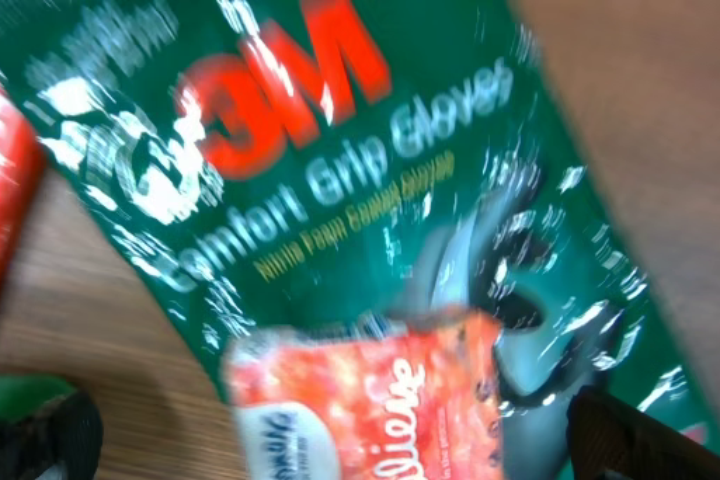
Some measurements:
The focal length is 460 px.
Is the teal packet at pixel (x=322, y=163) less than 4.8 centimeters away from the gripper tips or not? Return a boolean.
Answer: False
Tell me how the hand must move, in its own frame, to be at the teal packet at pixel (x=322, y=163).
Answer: 0.3 centimeters left; 3.8 centimeters up; 5.8 centimeters forward
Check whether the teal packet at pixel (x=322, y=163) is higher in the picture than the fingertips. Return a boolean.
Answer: True
